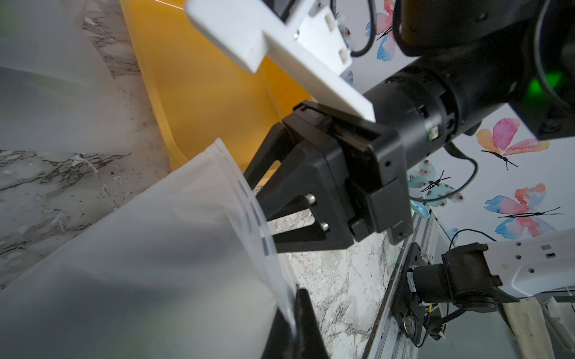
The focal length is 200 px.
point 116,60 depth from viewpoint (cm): 25.6
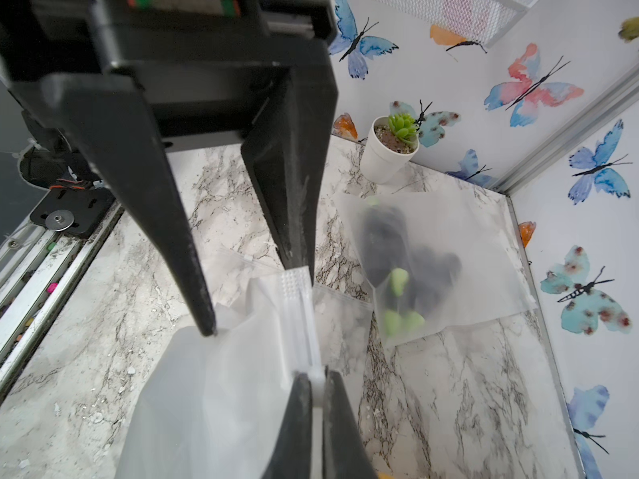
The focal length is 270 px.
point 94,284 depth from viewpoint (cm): 32.4
